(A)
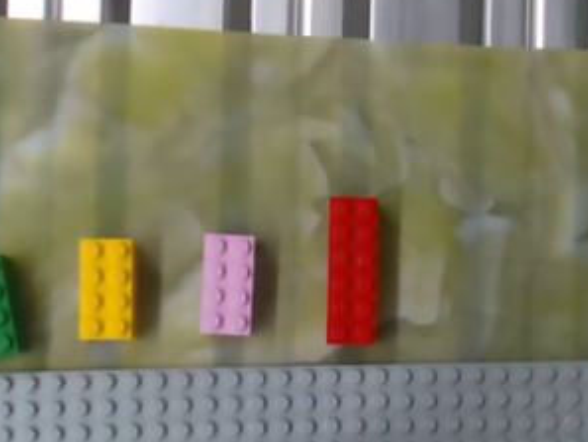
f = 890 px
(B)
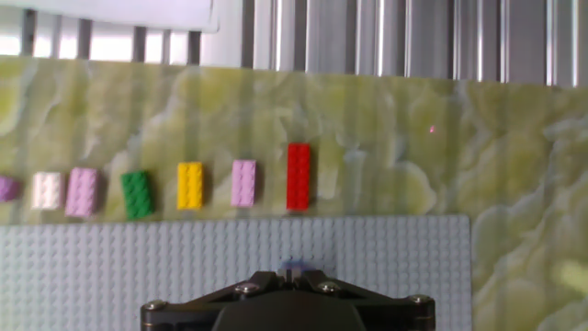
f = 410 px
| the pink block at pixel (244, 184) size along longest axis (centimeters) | 3 |
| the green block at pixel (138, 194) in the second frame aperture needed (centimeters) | 2 |
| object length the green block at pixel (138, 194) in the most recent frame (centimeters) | 3 |
